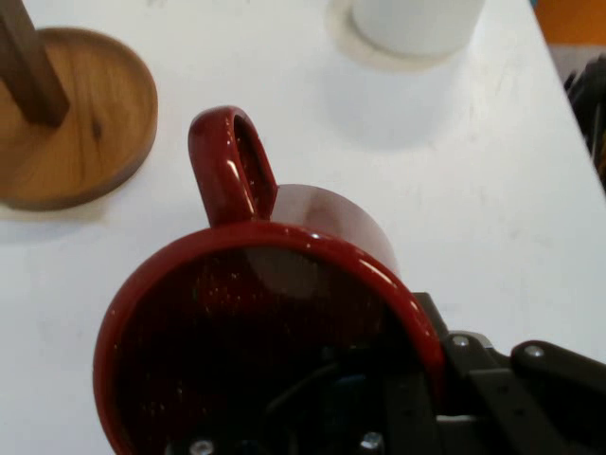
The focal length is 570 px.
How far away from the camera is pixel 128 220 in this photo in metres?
0.37

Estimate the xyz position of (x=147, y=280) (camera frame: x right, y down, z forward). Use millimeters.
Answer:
(-38, 13, 139)

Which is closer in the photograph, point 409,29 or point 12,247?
point 12,247

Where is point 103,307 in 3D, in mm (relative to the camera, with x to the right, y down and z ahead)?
(-117, 47, 338)

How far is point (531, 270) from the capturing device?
0.36 meters

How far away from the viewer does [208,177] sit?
0.14 m

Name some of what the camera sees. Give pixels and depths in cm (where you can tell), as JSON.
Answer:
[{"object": "white mug", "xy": [417, 23], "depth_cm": 40.9}, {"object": "red mug", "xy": [270, 314]}]

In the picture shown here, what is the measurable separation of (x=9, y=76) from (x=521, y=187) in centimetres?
32.4

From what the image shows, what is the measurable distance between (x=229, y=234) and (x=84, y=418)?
224 millimetres

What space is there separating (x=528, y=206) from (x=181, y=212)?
0.23 metres

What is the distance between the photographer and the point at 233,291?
0.615 ft

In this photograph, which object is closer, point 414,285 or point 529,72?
point 414,285

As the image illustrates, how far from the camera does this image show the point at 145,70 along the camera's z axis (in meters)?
0.40

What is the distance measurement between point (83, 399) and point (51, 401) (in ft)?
0.06

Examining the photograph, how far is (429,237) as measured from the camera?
36.7cm

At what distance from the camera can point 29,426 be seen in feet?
1.00

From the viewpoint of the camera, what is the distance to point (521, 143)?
406 millimetres

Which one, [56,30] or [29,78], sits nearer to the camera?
[29,78]
